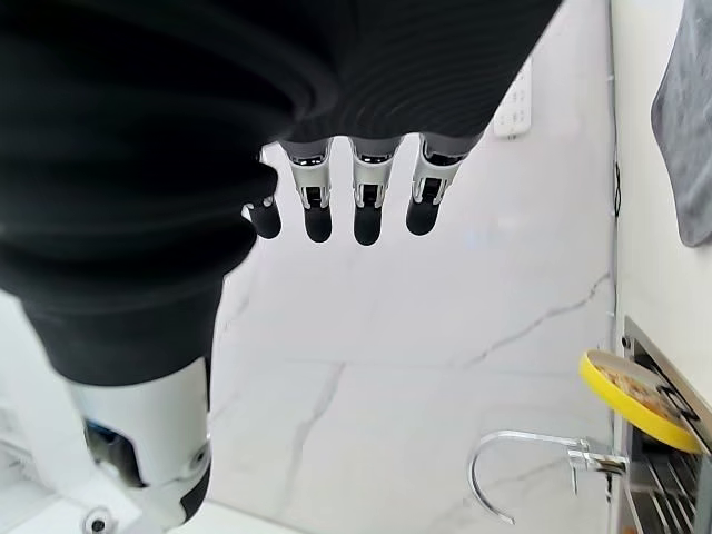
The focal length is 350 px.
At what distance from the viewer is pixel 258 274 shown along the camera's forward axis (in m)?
1.149

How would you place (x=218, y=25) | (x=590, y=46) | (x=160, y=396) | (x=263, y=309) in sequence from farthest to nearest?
(x=263, y=309) > (x=590, y=46) > (x=160, y=396) > (x=218, y=25)

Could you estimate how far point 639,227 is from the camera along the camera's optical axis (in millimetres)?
633

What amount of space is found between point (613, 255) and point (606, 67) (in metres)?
0.378

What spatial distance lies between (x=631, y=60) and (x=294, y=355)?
108.0cm

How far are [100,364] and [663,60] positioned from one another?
2.476ft

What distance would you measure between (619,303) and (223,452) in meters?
1.416

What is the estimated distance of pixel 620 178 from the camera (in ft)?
2.375

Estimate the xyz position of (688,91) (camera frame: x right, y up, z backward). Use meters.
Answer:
(0.410, 0.231, -0.404)

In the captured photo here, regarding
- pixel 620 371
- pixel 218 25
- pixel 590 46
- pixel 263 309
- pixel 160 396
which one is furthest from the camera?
pixel 263 309

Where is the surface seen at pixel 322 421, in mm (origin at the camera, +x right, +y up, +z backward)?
(-59, -449, -1178)

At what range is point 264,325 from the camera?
118.8 centimetres

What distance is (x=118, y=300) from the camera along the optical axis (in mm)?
55

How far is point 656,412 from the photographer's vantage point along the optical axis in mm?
472

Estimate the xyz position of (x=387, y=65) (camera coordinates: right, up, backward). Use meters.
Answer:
(0.009, 0.041, -0.064)

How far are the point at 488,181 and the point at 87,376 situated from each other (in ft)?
2.949

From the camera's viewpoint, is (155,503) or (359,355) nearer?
(155,503)

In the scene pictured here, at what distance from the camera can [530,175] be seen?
0.789 metres

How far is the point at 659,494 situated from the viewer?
666 millimetres

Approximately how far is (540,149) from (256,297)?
35.07 inches

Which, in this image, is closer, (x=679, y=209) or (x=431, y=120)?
(x=431, y=120)

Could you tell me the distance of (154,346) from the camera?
6.3cm

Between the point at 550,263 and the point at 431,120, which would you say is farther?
the point at 550,263
